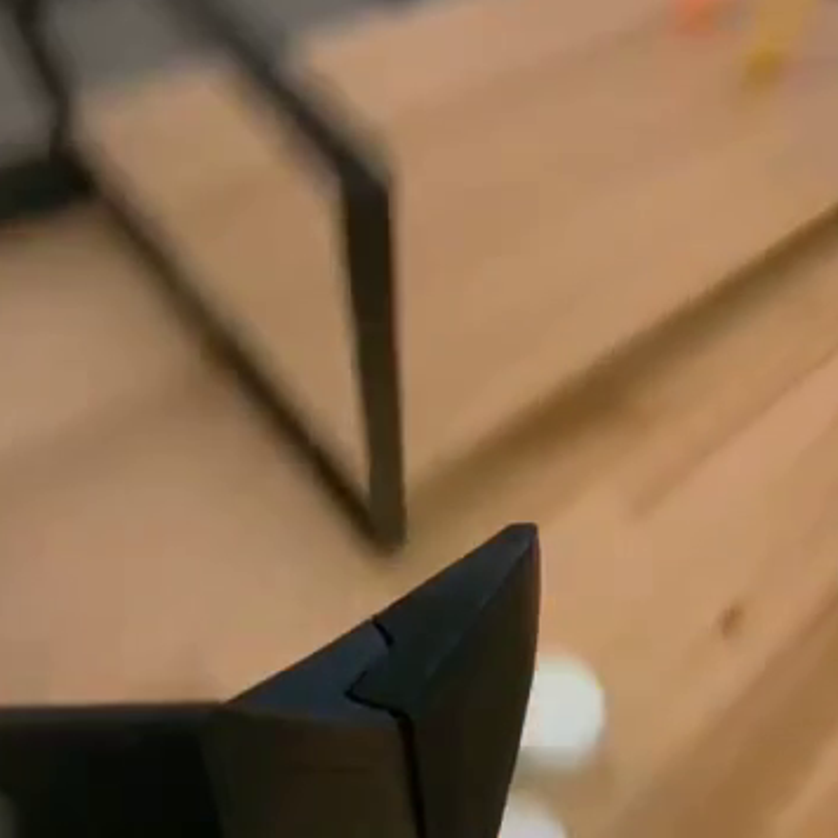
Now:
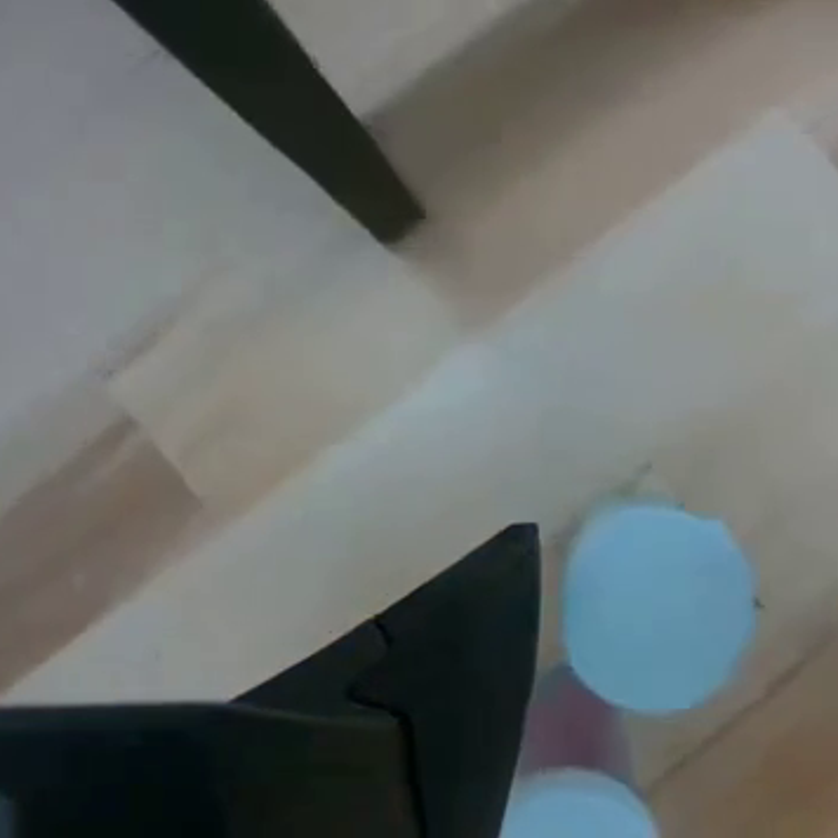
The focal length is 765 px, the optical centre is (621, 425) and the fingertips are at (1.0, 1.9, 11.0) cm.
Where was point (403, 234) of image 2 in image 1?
[392, 554]
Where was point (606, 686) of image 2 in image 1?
[539, 759]
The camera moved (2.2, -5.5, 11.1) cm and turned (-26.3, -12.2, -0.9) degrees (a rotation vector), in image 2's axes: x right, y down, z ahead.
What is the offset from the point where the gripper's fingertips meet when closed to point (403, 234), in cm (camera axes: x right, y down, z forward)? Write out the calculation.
In image 1: (392, 554)
Lens distortion: small
Corrected for the turn = (392, 554) rotated by (26.3, 12.2, 0.9) degrees = (561, 193)
Parallax in x = 561 − 403 = 158 px
Pixels from centre = 561 − 621 = -60 px
Depth = (focal length × move right − pixels from centre × move ahead) ÷ parallax = (765 × 2.2 − (-60) × 11.1) ÷ 158 = (1683 − (-666)) ÷ 158 = 2349 ÷ 158 = 14.9 cm
Right of the camera = (x − centre x) × depth ÷ focal length = (403 − 621) × 14.9 ÷ 765 = -4.2 cm
Down from the camera = (y − centre y) × depth ÷ focal length = (234 − 425) × 14.9 ÷ 765 = -3.7 cm
Offset = (right, down, depth) − fingertips = (-4.2, -3.7, 14.9) − (1.0, 1.9, 11.0) = (-5.2, -5.6, 3.9) cm
Is that point where the fingertips would close? no
